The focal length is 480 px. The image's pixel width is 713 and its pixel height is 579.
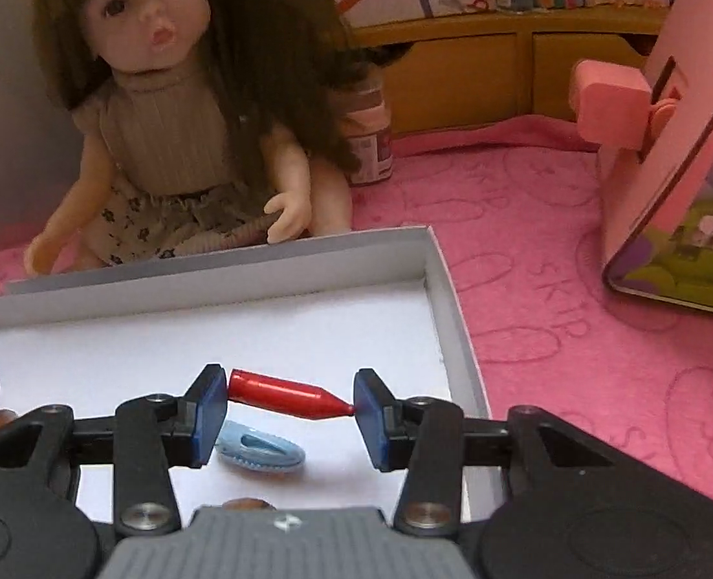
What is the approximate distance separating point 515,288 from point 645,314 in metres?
0.073

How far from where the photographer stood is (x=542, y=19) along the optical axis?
0.958ft

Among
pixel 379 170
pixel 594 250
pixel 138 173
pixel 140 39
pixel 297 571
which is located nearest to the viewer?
pixel 297 571

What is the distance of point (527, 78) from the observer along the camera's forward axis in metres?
0.320

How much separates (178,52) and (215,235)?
112 millimetres

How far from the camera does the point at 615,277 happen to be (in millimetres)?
218

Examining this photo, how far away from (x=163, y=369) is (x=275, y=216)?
0.341 feet

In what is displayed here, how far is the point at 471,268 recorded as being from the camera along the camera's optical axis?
0.257m

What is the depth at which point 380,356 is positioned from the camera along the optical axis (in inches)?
8.63

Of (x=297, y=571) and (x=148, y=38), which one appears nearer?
(x=297, y=571)

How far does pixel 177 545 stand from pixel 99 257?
27.3 centimetres

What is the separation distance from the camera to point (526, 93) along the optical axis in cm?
32.7

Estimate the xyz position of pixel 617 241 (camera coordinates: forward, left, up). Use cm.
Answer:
(21.1, -12.9, 2.1)

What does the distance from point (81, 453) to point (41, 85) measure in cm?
33.2

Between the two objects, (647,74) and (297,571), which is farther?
(647,74)

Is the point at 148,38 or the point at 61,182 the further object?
the point at 61,182

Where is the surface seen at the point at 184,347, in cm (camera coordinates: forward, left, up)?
(23.4, 8.7, -3.0)

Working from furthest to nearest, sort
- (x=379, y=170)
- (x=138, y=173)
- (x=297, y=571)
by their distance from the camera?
(x=379, y=170)
(x=138, y=173)
(x=297, y=571)

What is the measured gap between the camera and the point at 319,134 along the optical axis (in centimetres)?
26.3

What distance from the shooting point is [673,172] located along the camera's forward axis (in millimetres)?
170

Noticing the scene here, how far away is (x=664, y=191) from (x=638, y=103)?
0.159 feet

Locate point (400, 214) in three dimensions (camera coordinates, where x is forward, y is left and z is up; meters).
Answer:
(0.297, -0.028, 0.046)

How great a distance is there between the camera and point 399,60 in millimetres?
306
